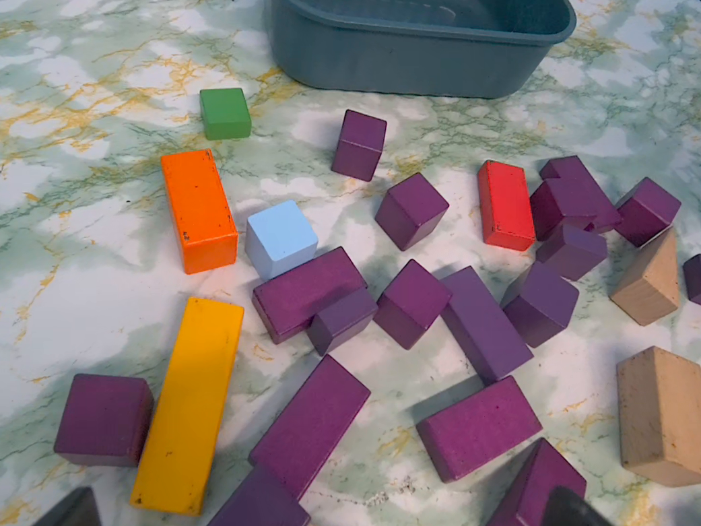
Find the depth of the green cube at (225, 112). Measure in cm. Tell me briefly. Answer: Estimated at 30.5 cm.
How wide must the gripper open to fit around the purple cube at (108, 403) (cm)? Tell me briefly. Answer: I'd say 3.4 cm.
Tell me how far into the scene the purple cube at (108, 403) sits, measured from the camera. Measure in cm. Tell me briefly. Answer: Approximately 18.8 cm.
